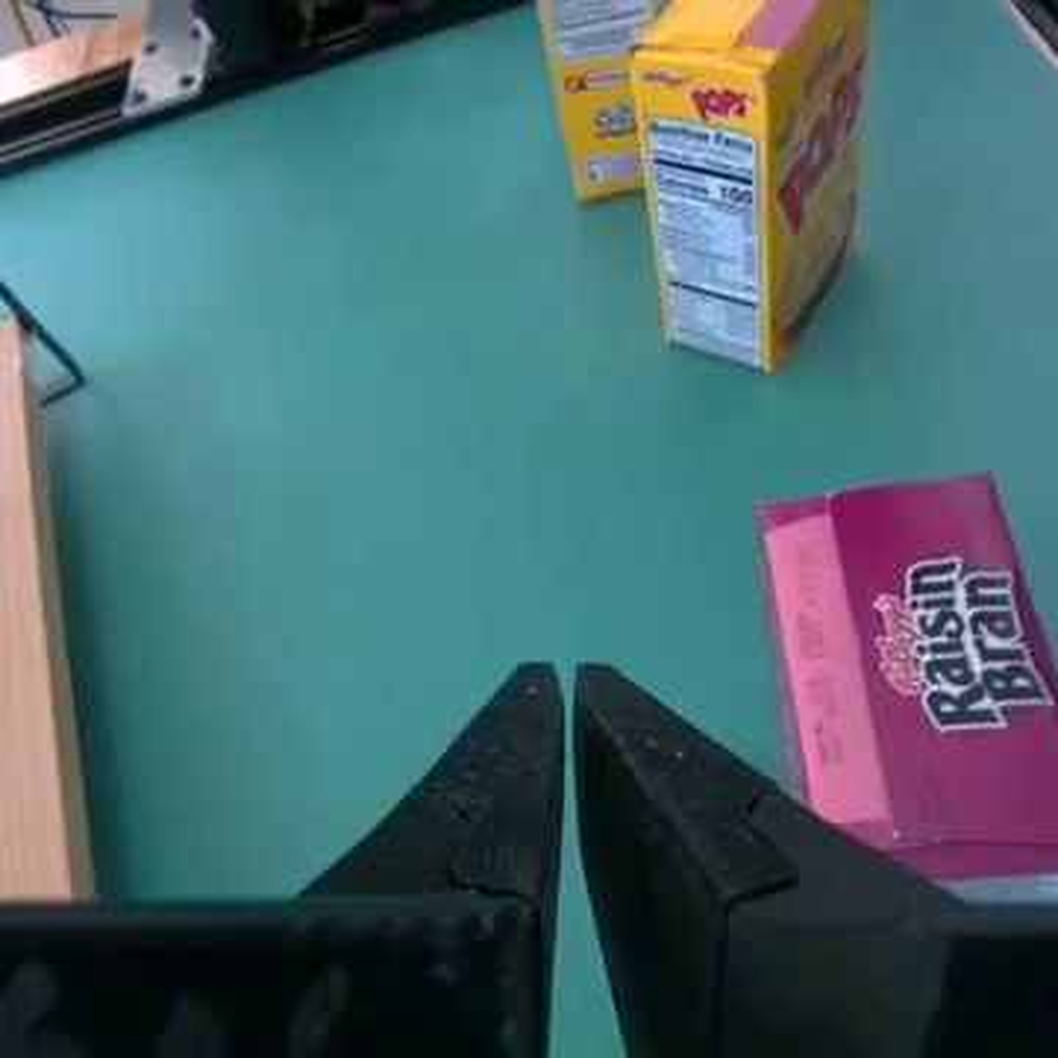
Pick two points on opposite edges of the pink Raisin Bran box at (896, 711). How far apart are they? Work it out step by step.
True size ≈ 4.1 cm
Endpoints: (799, 746), (1051, 657)
Apparent size = √((1051 − 799)² + (746 − 657)²) = 267 px
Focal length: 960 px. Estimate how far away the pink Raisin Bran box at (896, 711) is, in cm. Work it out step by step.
Depth = focal length × true size / apparent size = 960 × 4.1 / 267 = 14.7 cm
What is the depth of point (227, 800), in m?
0.305
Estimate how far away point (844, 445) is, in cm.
31.5
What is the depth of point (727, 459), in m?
0.325
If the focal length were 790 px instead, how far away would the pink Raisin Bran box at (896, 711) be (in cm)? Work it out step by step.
Depth = focal length × true size / apparent size = 790 × 4.1 / 267 = 12.1 cm
